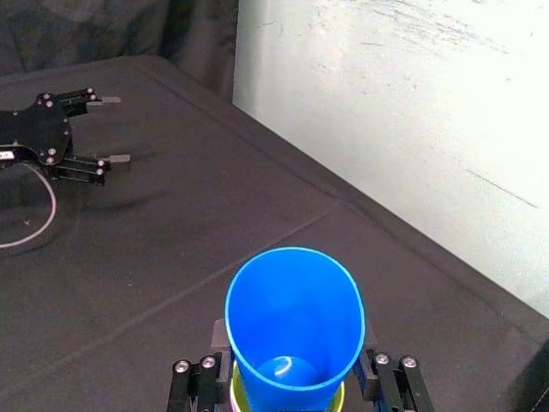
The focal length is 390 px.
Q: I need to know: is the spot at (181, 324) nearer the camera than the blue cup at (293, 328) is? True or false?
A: false
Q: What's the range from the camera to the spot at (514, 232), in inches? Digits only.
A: 24.9
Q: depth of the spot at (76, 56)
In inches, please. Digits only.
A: 29.1
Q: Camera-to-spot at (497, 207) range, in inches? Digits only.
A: 25.2
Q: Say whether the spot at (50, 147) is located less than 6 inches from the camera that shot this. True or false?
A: false
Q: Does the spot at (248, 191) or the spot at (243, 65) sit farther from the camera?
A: spot at (243, 65)
